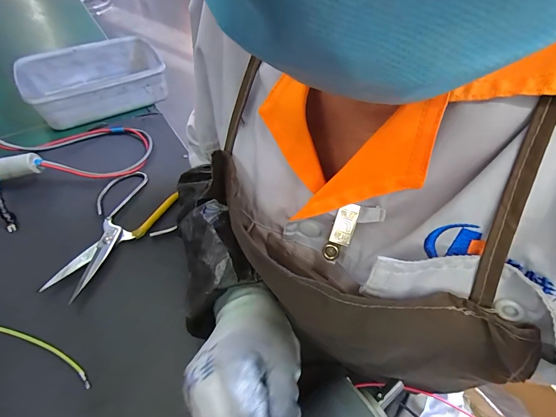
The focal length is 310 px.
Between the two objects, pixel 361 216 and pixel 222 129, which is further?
pixel 222 129

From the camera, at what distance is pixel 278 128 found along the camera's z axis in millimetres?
185

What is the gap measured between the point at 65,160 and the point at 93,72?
240 millimetres

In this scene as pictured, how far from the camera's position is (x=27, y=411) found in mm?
310

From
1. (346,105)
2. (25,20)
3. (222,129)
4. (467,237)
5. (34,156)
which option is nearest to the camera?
(467,237)

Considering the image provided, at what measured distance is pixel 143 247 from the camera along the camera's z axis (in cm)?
41.8

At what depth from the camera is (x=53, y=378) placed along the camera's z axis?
0.326m

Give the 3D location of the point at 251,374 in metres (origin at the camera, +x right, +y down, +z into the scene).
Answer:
(-0.015, 0.098, 0.187)

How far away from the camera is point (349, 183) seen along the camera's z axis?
155mm

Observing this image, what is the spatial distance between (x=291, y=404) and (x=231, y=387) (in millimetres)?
43

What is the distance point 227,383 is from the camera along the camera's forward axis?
0.601 feet

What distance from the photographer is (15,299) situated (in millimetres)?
477

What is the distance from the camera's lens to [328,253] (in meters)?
0.188

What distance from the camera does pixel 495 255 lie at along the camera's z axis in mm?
129

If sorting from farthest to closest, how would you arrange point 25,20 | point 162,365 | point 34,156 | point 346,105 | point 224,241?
point 25,20
point 34,156
point 162,365
point 224,241
point 346,105

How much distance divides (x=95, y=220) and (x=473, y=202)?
22.21 inches

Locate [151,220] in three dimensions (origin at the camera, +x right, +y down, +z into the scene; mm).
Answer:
(-169, 17, 438)

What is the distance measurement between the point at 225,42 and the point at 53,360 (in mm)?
349

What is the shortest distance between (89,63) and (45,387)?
1.851ft

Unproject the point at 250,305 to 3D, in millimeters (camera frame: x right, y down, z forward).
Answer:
(-20, 73, 238)

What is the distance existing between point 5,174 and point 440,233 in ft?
1.729

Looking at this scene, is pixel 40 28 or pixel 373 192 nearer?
pixel 373 192
